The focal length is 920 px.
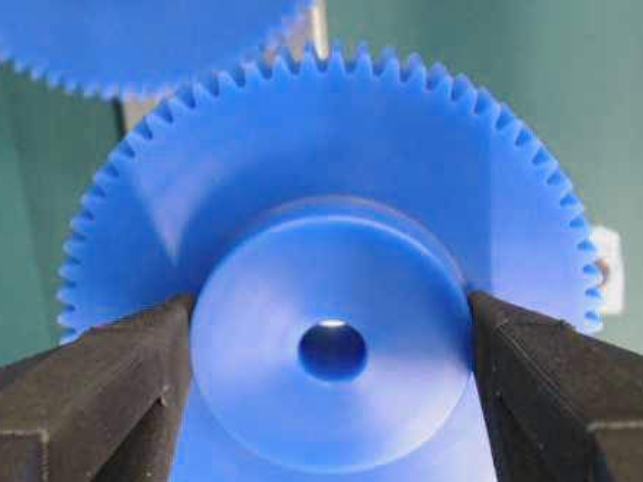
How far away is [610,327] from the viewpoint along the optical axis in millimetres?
316

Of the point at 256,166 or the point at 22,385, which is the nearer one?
the point at 22,385

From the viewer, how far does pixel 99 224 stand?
0.170 metres

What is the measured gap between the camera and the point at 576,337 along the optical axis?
0.431 feet

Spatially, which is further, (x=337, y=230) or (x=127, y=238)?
(x=127, y=238)

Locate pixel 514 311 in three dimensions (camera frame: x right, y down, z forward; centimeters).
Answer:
(3.1, 1.1, 14.6)

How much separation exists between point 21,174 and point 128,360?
0.675ft

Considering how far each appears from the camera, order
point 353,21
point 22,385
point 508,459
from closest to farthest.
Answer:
point 22,385, point 508,459, point 353,21

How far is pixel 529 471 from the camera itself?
0.127 metres

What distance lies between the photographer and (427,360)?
0.518 ft

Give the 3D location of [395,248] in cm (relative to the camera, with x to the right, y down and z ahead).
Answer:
(1.2, 0.1, 15.1)

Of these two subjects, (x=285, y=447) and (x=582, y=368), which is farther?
(x=285, y=447)

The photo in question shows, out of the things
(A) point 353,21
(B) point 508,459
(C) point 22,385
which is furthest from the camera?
(A) point 353,21

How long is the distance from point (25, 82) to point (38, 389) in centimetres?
21.8

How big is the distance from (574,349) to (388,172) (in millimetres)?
54

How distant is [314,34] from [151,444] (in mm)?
167

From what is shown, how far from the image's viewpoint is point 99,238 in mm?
171

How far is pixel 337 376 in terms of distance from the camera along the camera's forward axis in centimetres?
16.2

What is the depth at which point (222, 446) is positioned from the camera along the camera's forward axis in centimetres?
17.7

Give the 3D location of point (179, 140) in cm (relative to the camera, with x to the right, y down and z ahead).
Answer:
(-2.5, -1.8, 16.4)

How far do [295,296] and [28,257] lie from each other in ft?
0.632

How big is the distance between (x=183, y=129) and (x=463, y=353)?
62mm

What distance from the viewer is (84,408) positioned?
0.108 m
